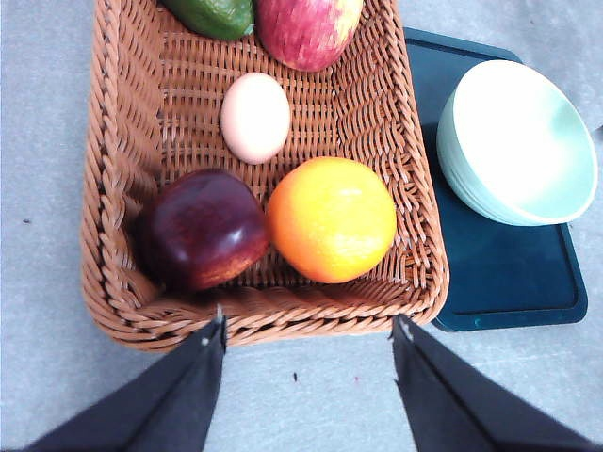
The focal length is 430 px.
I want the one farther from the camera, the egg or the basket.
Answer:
The egg
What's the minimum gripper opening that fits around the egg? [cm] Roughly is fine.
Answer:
4 cm
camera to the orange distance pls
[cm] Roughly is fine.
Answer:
24 cm
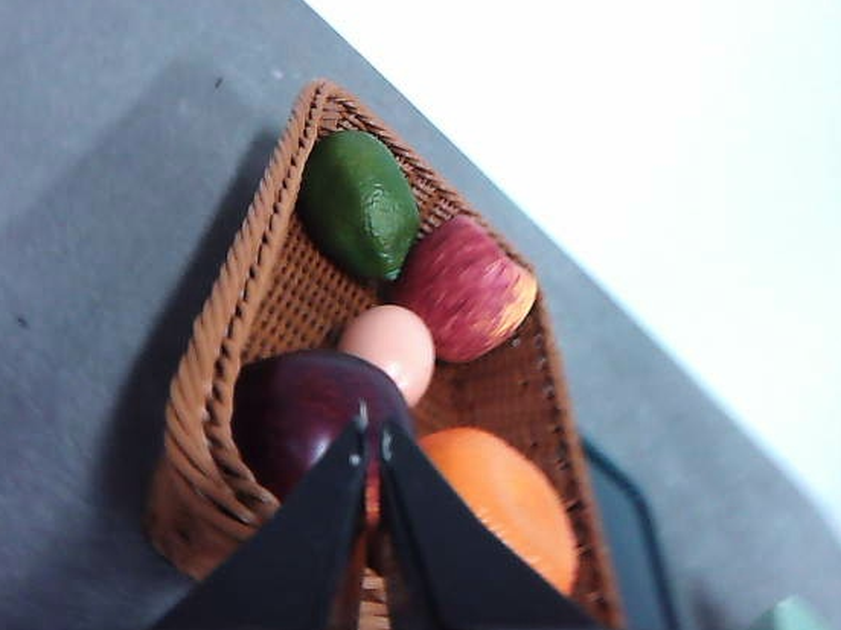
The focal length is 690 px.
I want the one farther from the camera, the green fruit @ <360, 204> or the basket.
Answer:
The green fruit
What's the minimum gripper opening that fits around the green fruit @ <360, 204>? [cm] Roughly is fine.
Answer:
6 cm
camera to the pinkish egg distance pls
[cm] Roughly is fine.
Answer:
30 cm
